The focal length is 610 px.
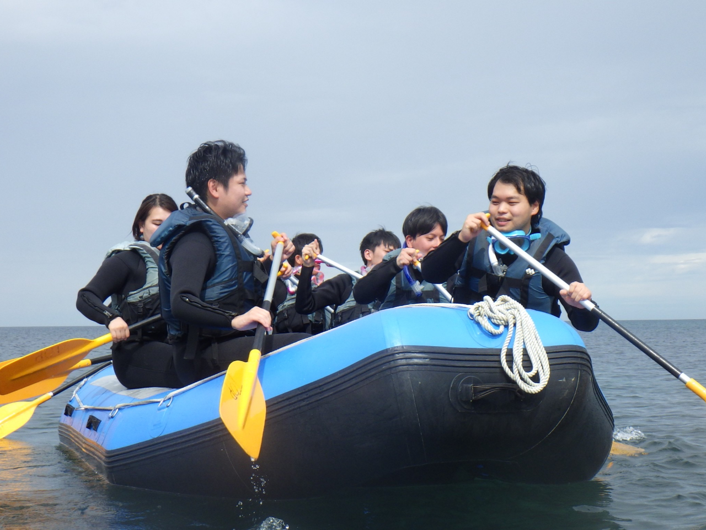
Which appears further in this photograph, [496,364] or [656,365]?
[656,365]

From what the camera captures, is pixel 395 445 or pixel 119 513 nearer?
pixel 395 445

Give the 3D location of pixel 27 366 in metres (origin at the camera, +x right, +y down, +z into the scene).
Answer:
(-2.40, 0.75, 4.49)

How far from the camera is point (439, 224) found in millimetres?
4480

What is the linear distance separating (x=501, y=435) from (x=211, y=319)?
1429 millimetres

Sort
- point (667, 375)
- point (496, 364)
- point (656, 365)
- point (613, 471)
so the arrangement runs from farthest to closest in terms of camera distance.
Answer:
1. point (656, 365)
2. point (667, 375)
3. point (613, 471)
4. point (496, 364)

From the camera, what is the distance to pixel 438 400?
8.41 feet

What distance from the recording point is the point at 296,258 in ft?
19.1

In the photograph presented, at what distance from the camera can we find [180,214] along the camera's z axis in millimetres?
3148

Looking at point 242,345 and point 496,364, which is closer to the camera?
point 496,364

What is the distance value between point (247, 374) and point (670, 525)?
2189 mm

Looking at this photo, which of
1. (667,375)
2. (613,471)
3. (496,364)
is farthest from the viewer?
(667,375)

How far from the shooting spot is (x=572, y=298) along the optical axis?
3070mm

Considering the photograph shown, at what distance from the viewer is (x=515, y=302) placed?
9.02ft

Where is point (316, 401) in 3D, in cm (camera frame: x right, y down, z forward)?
(-16, 61, 272)

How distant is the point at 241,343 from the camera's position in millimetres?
3242

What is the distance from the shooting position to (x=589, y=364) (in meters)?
2.83

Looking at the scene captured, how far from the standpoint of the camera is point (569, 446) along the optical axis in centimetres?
284

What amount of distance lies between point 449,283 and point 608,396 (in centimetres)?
440

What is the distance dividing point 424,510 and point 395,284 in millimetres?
1789

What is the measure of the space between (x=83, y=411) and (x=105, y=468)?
0.80m

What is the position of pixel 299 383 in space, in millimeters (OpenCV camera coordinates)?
(-246, 544, 2781)

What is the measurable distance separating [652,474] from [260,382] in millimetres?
2740
